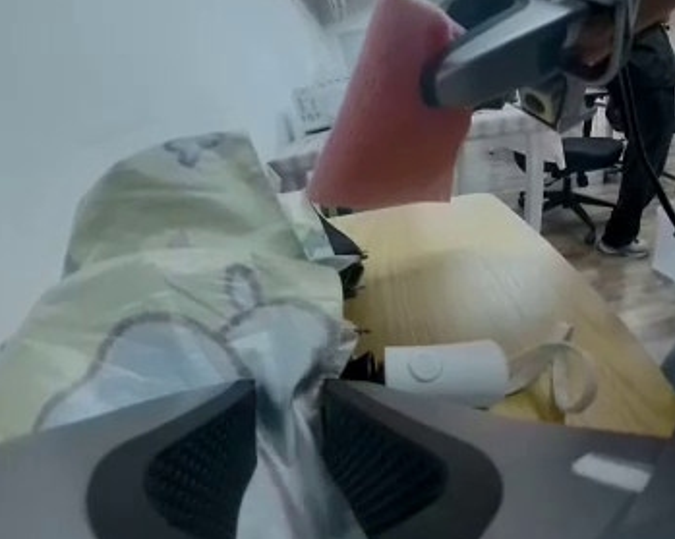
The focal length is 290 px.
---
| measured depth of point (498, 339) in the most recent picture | 0.19 m |
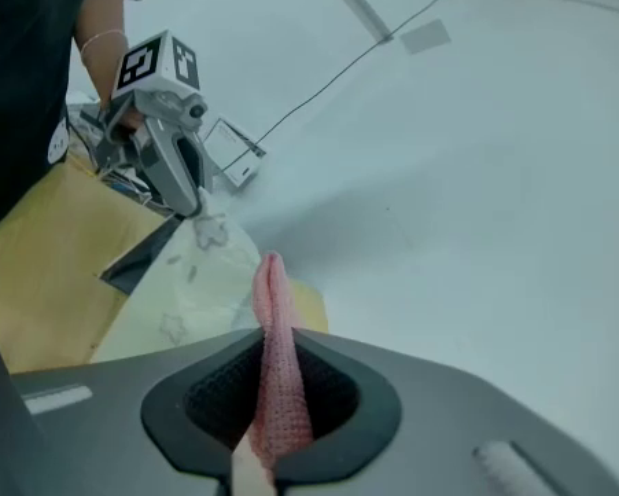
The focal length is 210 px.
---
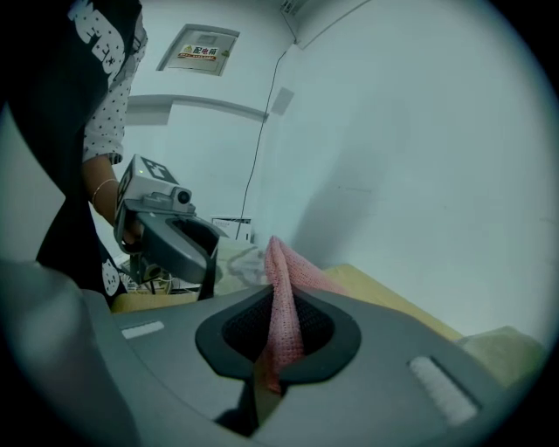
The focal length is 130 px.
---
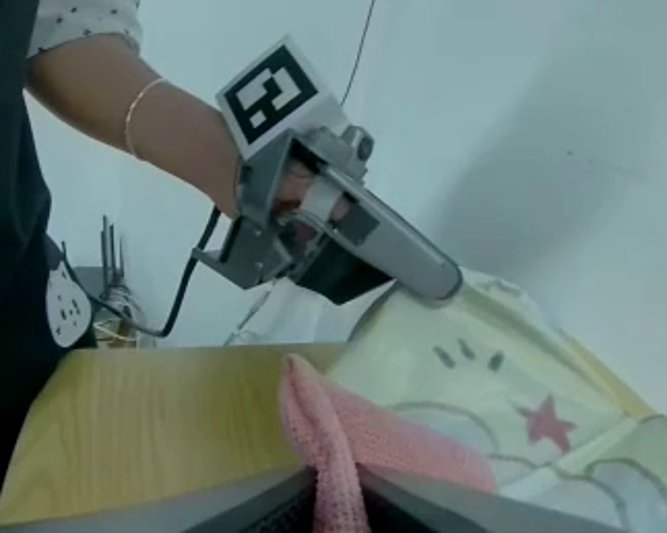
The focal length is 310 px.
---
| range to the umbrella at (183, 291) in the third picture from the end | 0.16 m |
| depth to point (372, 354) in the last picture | 0.18 m |
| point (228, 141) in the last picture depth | 0.20 m |
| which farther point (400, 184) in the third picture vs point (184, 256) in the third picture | Point (400, 184) in the third picture |
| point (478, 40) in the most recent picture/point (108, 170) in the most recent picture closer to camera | Point (478, 40) in the most recent picture |
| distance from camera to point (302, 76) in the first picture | 2.05 m |
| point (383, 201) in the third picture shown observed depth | 0.32 m |
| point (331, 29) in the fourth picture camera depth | 0.80 m |
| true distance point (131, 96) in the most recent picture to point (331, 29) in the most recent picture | 0.82 m |
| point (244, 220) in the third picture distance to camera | 1.01 m |
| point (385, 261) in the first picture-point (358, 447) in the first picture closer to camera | Point (358, 447) in the first picture |
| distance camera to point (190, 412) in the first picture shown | 0.08 m |
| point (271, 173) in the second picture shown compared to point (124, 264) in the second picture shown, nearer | Point (124, 264) in the second picture shown |
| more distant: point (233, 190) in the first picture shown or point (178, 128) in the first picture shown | Point (178, 128) in the first picture shown |
